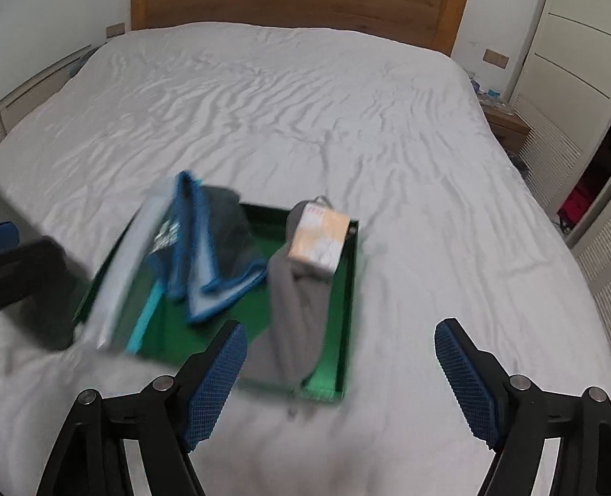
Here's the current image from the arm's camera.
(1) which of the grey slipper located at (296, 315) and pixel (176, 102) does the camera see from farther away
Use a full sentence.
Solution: Between pixel (176, 102) and the grey slipper located at (296, 315), the one that lies farther from the camera is pixel (176, 102).
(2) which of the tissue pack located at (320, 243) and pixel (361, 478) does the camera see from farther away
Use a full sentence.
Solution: Between pixel (361, 478) and the tissue pack located at (320, 243), the one that lies farther from the camera is the tissue pack located at (320, 243).
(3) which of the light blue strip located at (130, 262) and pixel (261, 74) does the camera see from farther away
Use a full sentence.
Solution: Between pixel (261, 74) and the light blue strip located at (130, 262), the one that lies farther from the camera is pixel (261, 74).
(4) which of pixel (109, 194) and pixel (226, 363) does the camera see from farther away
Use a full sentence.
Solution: Between pixel (226, 363) and pixel (109, 194), the one that lies farther from the camera is pixel (109, 194).
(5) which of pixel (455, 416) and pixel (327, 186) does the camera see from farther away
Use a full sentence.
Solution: Between pixel (327, 186) and pixel (455, 416), the one that lies farther from the camera is pixel (327, 186).
